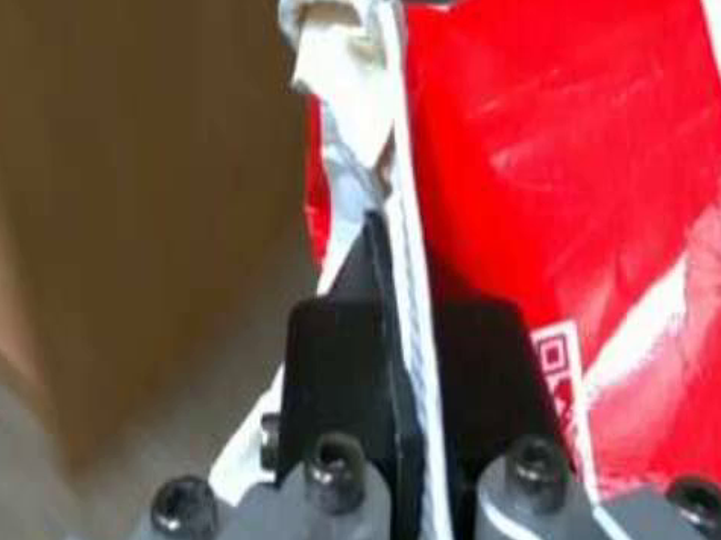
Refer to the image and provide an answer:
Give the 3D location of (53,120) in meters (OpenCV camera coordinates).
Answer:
(-0.111, -0.040, 0.265)

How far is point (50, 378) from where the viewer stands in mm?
305

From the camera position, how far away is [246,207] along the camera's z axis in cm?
37.7

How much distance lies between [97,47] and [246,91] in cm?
8.9

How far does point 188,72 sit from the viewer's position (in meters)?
0.315

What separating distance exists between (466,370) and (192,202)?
0.247 metres

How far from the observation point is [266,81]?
0.360 m

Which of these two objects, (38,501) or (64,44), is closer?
(64,44)

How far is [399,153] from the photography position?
0.441 ft

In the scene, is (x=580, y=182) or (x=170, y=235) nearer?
(x=580, y=182)

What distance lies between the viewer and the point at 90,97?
27.5cm

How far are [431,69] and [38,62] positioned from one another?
16.5 centimetres

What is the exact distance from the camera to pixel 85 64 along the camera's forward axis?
0.270 meters

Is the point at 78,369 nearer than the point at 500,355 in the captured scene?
No

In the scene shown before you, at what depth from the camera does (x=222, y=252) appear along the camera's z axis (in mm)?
372

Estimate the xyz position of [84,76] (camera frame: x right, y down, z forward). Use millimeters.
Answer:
(-102, -53, 270)

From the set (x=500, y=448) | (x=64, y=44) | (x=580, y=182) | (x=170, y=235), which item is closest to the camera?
(x=500, y=448)

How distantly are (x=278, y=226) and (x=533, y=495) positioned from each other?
1.064 ft

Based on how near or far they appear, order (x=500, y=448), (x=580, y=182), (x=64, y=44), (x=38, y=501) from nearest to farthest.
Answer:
1. (x=500, y=448)
2. (x=580, y=182)
3. (x=64, y=44)
4. (x=38, y=501)

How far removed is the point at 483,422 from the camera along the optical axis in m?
0.107

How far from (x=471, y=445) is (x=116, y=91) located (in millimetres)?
222

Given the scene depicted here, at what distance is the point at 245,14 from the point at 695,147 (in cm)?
23.5

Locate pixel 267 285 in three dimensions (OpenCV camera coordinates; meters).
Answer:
(-0.053, 0.007, 0.417)
